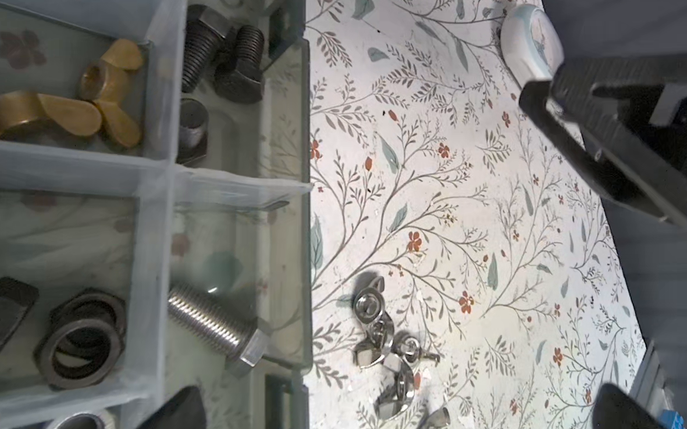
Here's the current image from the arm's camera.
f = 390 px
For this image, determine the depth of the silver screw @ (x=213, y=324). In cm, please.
Approx. 19.7 centimeters
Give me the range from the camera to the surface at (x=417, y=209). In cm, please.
Approx. 31.3 centimeters
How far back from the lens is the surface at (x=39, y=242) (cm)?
Approx. 18.0 centimeters
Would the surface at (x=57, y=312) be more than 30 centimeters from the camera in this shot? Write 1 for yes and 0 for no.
0
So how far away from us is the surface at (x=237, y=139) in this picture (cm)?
Approx. 23.2 centimeters
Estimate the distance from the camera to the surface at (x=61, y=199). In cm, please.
Approx. 18.6 centimeters
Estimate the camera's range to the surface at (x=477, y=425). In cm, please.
Approx. 31.8 centimeters
